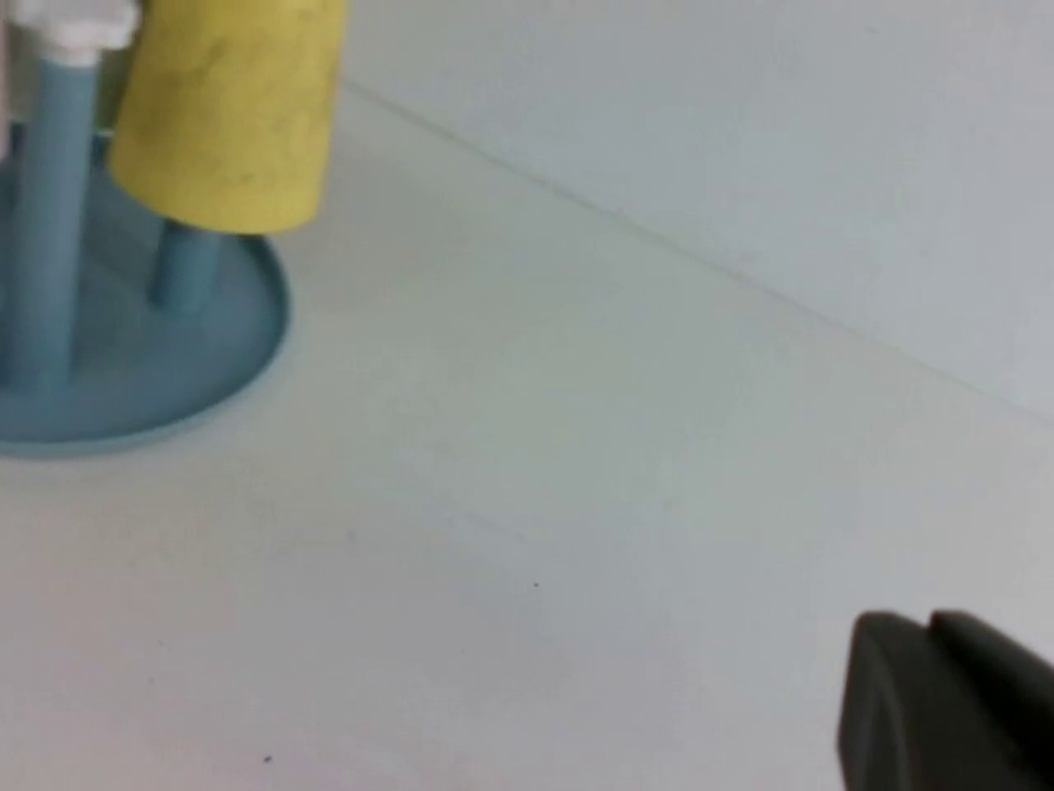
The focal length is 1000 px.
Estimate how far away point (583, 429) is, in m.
0.458
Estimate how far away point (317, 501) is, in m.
0.370
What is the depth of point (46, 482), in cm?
33.4
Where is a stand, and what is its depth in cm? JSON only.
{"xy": [200, 353], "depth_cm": 39.7}
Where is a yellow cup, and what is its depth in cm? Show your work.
Position in the image: (233, 107)
Endpoints: (125, 93), (332, 123)
Apparent size = sqrt((332 - 125)**2 + (123 - 93)**2) = 209 px
Physical size ~ 7.2 cm
Distance = focal length * physical size / apparent size = 1000 * 7.2 / 209 = 34.4 cm
